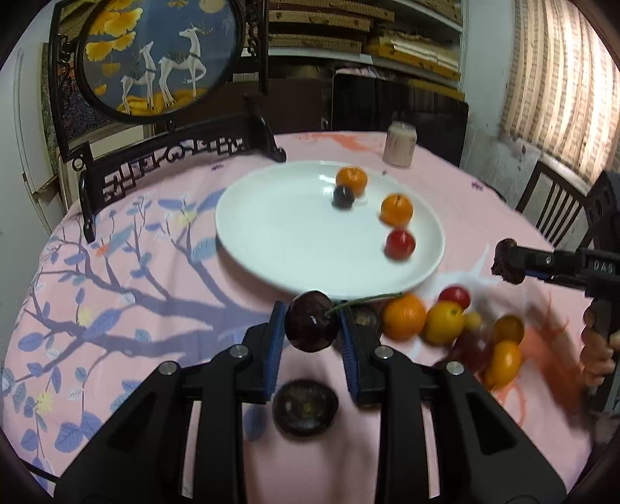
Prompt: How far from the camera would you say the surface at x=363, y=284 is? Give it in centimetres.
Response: 21.0 centimetres.

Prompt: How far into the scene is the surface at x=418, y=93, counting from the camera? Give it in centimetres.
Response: 102.7 centimetres.

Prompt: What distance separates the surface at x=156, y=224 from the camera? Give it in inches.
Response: 10.5 inches.

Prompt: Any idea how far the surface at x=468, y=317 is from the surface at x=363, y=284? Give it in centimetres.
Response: 10.3 centimetres.

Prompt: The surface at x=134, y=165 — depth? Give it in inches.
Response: 12.2 inches.

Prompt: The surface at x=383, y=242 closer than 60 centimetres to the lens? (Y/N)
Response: Y.

